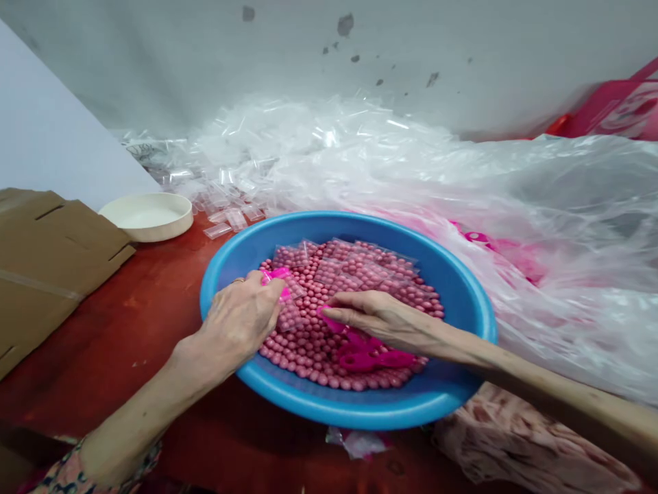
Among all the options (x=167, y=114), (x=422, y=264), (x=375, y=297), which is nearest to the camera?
(x=375, y=297)

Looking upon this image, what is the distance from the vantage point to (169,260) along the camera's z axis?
1.216 feet

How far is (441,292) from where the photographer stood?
324mm

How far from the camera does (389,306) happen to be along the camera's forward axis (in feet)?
0.684

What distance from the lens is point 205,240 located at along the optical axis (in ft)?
1.384

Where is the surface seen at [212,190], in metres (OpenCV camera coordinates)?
(-0.290, -0.189, 0.489)

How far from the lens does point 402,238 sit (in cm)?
35.1

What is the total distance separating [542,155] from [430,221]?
15.8 cm

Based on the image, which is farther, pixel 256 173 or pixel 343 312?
pixel 256 173

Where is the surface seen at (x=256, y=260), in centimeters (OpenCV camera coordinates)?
(-12.1, 2.8, 34.0)

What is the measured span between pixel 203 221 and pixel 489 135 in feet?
2.592

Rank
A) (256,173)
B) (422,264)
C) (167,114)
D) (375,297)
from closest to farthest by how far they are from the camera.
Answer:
1. (375,297)
2. (422,264)
3. (256,173)
4. (167,114)

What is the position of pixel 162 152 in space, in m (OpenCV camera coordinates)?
(-0.482, -0.367, 0.539)

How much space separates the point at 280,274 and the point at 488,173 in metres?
0.350

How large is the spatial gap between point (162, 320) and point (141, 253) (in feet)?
0.643

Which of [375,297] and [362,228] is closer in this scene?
[375,297]

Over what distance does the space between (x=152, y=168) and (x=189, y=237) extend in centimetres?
36.2

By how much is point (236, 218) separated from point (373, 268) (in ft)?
1.077

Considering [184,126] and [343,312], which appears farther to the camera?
[184,126]

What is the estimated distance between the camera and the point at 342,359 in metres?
0.261

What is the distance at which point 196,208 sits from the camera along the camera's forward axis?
470 millimetres

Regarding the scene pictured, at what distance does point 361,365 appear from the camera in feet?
0.846

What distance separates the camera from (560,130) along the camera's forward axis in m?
0.615
